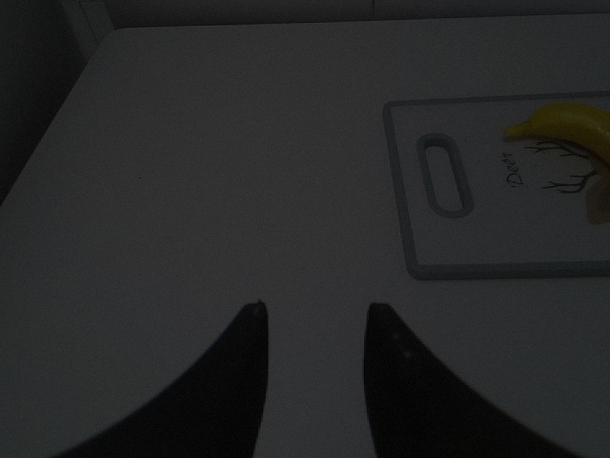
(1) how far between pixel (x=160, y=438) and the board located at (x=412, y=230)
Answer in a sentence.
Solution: The Euclidean distance from pixel (x=160, y=438) to the board located at (x=412, y=230) measures 364 mm.
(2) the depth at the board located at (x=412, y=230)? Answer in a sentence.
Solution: The board located at (x=412, y=230) lies at roughly 410 mm from the camera.
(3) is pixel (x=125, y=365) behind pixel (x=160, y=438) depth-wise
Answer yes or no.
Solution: Yes
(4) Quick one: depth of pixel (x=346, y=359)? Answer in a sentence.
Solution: Relative to the camera, pixel (x=346, y=359) sits at a depth of 345 mm.
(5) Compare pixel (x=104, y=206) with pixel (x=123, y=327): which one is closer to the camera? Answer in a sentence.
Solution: The nearer to the camera, of pixel (x=104, y=206) and pixel (x=123, y=327), is pixel (x=123, y=327).
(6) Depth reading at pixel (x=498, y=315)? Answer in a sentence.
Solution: The distance from the camera to pixel (x=498, y=315) is 361 mm.
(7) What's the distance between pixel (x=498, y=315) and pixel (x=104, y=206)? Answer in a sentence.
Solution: The direct distance between pixel (x=498, y=315) and pixel (x=104, y=206) works out to 368 mm.
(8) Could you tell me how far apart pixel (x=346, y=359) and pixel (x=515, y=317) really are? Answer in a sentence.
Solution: A string stretched from pixel (x=346, y=359) to pixel (x=515, y=317) would measure 134 mm.
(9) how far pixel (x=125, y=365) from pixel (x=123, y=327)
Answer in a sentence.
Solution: Pixel (x=123, y=327) lies at a distance from pixel (x=125, y=365) of about 33 mm.
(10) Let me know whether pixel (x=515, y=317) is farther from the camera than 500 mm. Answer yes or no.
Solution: No
